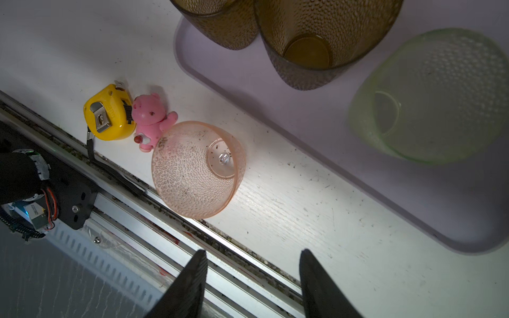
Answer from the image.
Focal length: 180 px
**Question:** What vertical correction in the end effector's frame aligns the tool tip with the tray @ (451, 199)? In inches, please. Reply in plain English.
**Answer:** You'd move 1.1 inches down.

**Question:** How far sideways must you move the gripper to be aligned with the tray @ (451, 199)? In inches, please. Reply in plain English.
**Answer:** It comes to 7.8 inches right.

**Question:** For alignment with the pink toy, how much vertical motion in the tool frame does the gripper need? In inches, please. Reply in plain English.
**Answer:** Around 1.2 inches up, I think.

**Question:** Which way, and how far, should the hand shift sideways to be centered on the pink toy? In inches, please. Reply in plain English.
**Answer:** From here, 4.4 inches left.

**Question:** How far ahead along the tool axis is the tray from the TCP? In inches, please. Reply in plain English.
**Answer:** Approximately 3.0 inches.

